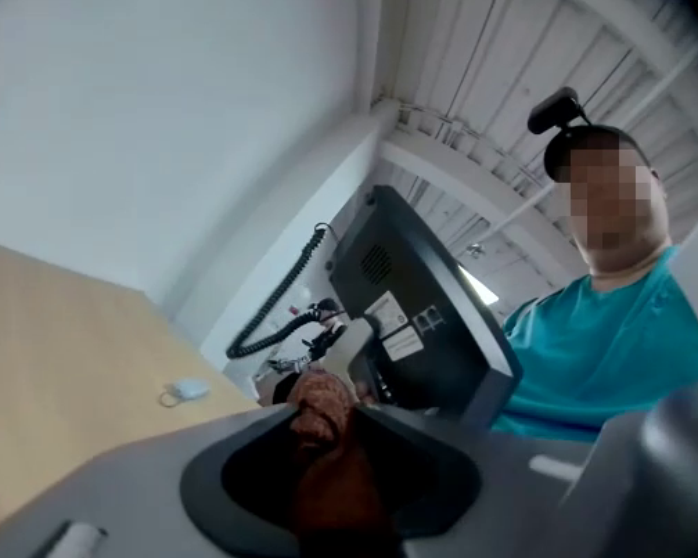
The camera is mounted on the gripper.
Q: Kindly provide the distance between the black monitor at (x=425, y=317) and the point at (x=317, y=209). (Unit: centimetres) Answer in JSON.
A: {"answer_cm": 128.6}
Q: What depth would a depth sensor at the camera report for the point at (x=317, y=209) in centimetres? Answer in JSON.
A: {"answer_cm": 130.8}
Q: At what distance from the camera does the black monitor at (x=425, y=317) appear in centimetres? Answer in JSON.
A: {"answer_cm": 13.6}
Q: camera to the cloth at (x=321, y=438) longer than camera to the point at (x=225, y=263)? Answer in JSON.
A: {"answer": false}
